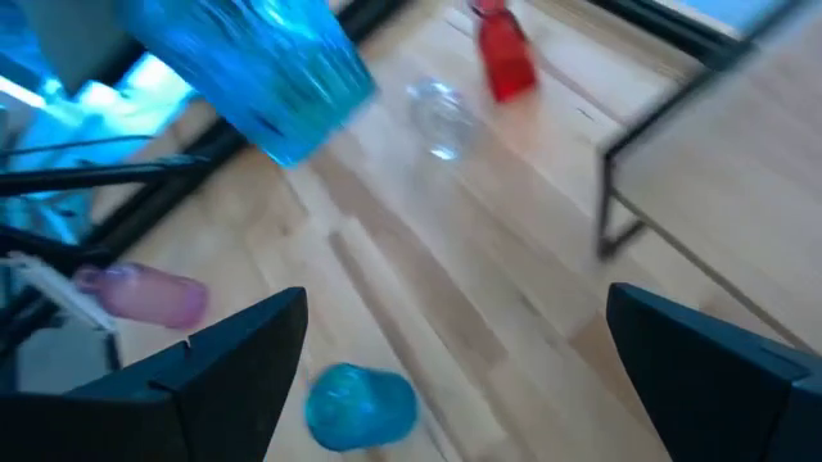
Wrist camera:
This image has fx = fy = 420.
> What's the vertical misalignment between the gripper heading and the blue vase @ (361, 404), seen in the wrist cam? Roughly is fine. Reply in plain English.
Around 0.17 m down, I think.
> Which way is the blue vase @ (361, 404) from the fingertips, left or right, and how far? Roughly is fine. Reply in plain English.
Looks like 0.05 m left.
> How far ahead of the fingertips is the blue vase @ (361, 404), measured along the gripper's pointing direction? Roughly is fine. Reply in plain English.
0.14 m along the approach axis.
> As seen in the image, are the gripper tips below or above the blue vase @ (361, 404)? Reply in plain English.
In the image, the gripper tips are above the blue vase @ (361, 404).
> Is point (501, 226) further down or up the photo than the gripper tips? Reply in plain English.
Point (501, 226) is further up in the photo.
